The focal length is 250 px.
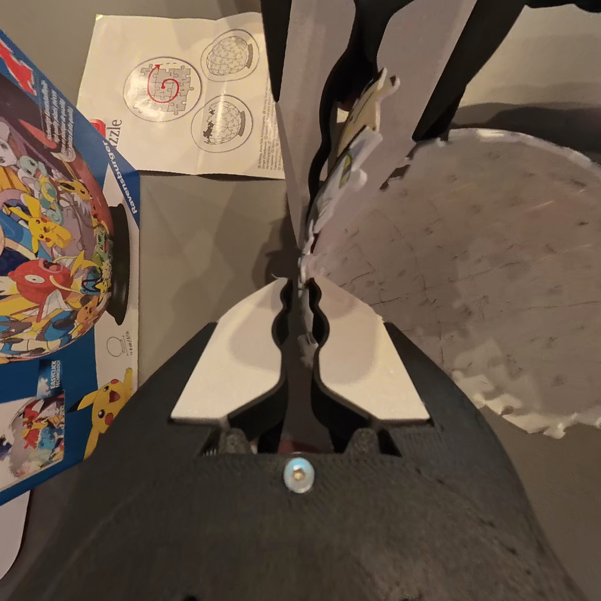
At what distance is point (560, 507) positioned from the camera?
16.0 cm

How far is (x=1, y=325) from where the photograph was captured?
0.321ft

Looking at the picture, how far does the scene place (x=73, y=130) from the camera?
139 mm

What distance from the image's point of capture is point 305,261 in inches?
4.52

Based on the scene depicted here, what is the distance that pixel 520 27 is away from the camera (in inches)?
8.49

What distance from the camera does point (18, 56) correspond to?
0.369 feet

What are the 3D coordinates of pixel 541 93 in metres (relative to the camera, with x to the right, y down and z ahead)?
(0.197, -0.169, 0.206)

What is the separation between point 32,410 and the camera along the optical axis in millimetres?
106

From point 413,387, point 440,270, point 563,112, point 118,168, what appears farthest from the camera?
point 563,112

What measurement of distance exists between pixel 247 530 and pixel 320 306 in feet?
0.236

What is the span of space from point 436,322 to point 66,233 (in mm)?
212

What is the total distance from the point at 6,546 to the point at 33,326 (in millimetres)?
163

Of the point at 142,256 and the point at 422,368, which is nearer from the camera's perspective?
the point at 422,368

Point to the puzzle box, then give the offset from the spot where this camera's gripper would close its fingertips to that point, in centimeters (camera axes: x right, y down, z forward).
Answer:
(48, 227), offset (-12.0, -2.4, -2.2)

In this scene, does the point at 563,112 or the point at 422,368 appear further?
the point at 563,112

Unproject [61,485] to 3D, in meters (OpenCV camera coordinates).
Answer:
(-0.157, 0.121, 0.165)

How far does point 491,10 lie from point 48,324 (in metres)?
0.207

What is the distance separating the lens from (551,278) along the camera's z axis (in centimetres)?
10.7

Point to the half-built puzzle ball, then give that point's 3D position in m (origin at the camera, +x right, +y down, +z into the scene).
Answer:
(471,260), at (0.090, -0.021, 0.132)

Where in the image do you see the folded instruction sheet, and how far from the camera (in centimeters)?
[182, 97], 20.9 centimeters
